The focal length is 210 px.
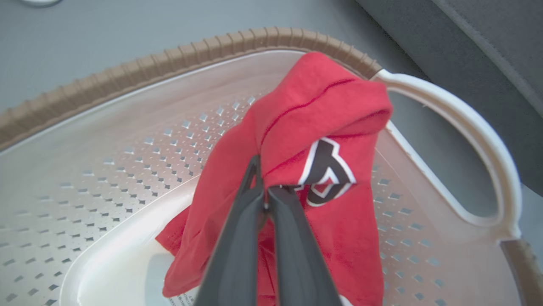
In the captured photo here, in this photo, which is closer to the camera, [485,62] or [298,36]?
[298,36]

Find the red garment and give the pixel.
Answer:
[323,110]

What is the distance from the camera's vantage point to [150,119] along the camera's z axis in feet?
0.375

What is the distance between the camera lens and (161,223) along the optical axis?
7.84 inches

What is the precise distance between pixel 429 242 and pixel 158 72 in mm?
189

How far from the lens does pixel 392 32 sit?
1.007 ft

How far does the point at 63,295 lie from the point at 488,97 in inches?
18.81

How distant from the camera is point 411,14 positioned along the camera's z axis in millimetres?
264

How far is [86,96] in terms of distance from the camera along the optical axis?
8.3cm

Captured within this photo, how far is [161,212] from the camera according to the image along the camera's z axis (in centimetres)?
19.8

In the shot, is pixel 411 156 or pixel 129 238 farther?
pixel 129 238

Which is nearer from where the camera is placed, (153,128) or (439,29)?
(153,128)

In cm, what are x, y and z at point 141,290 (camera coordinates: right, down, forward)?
(-11.9, 13.2, 18.2)

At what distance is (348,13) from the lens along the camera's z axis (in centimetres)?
38.7

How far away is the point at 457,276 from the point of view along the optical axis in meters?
0.119

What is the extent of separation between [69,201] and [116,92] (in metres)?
0.083

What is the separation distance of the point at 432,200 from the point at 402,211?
2.3cm

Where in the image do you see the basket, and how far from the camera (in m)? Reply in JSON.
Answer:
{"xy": [127, 72], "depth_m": 0.086}

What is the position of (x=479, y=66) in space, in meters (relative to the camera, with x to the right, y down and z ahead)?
(0.241, -0.093, 0.227)
